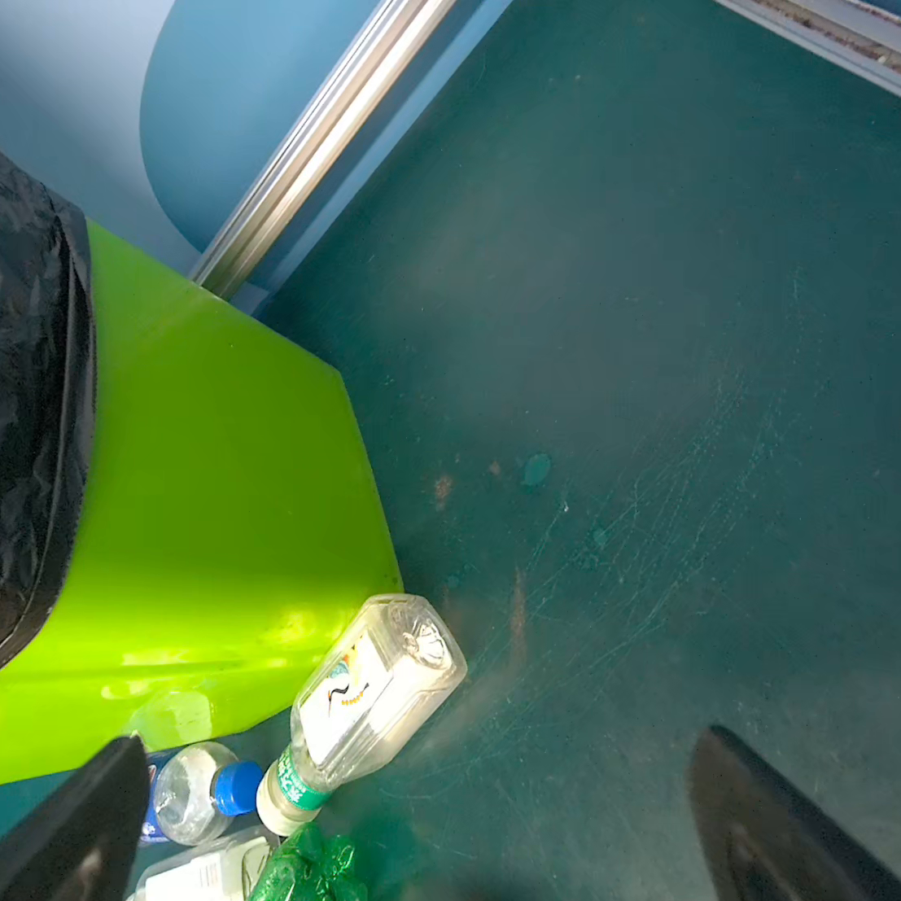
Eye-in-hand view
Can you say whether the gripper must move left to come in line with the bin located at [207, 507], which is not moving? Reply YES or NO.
YES.

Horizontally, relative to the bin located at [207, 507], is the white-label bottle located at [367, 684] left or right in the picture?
Right.

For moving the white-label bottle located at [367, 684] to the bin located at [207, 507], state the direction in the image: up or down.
Up.

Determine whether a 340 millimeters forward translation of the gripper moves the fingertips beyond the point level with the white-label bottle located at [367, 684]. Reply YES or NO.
YES.

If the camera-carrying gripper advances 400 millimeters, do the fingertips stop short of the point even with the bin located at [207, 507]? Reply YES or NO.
NO.

